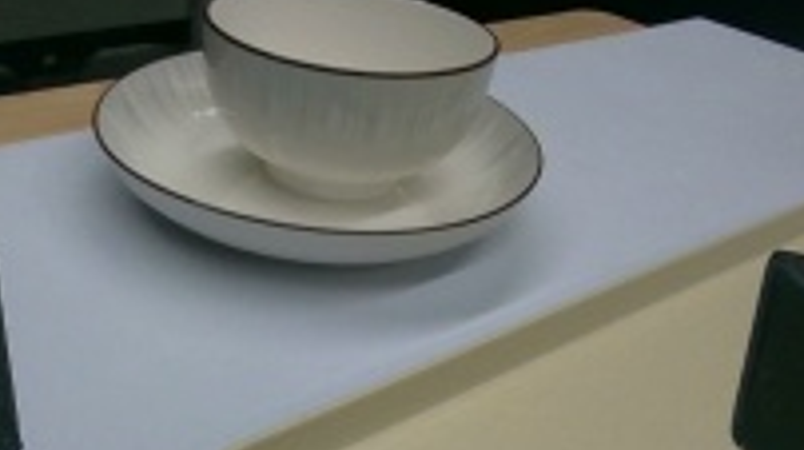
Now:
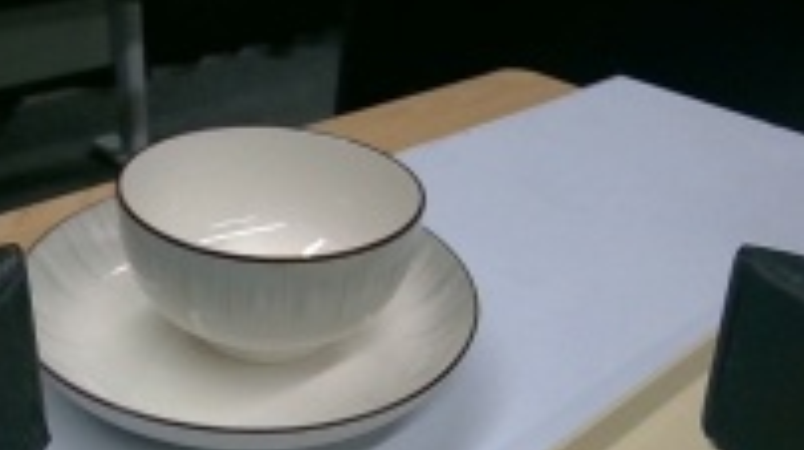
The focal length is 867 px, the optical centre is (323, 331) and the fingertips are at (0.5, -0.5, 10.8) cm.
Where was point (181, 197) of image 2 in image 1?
[262, 27]
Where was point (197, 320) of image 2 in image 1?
[274, 146]
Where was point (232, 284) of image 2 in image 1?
[308, 102]
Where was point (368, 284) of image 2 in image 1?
[437, 118]
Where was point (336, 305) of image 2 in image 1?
[405, 133]
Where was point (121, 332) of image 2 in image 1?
[198, 165]
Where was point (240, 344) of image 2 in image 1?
[313, 173]
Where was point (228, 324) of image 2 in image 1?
[302, 149]
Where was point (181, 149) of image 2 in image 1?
out of view
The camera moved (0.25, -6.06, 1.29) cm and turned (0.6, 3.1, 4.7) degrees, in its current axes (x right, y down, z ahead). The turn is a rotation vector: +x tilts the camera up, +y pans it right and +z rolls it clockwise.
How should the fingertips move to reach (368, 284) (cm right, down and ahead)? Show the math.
In image 1: (437, 118)
Lens distortion: small
Corrected for the turn = (437, 118) rotated by (-0.6, -3.1, -4.7) degrees = (372, 122)
Shift in y = 122 − 284 = -162 px
Pixels from centre = 122 − 331 = -209 px
Depth = (focal length × move down − pixels from centre × move ahead) ÷ shift = (867 × (-6.06) − (-209) × 1.29) ÷ (-162) = (-5254.02 − (-269.61)) ÷ (-162) = -4984.41 ÷ (-162) = 30.8 cm
Right of the camera = (x − centre x) × depth ÷ focal length = (368 − 323) × 30.8 ÷ 867 = 1.6 cm
Down from the camera = (y − centre y) × depth ÷ focal length = (284 − 331) × 30.8 ÷ 867 = -1.7 cm
From the fingertips = (right, down, depth) − fingertips = (1.6, -1.7, 30.8) − (0.5, -0.5, 10.8) = (1.1, -1.2, 20.0) cm
Between the fingers? no
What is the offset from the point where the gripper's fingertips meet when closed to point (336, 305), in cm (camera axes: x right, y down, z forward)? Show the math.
In image 1: (405, 133)
Lens distortion: small
Corrected for the turn = (405, 133) rotated by (-0.6, -3.1, -4.7) degrees = (342, 139)
Shift in y = 139 − 305 = -166 px
Pixels from centre = 139 − 331 = -192 px
Depth = (focal length × move down − pixels from centre × move ahead) ÷ shift = (867 × (-6.06) − (-192) × 1.29) ÷ (-166) = (-5254.02 − (-247.68)) ÷ (-166) = -5006.34 ÷ (-166) = 30.2 cm
Right of the camera = (x − centre x) × depth ÷ focal length = (336 − 323) × 30.2 ÷ 867 = 0.5 cm
Down from the camera = (y − centre y) × depth ÷ focal length = (305 − 331) × 30.2 ÷ 867 = -0.9 cm
From the fingertips = (right, down, depth) − fingertips = (0.5, -0.9, 30.2) − (0.5, -0.5, 10.8) = (0.0, -0.4, 19.4) cm
Between the fingers? no
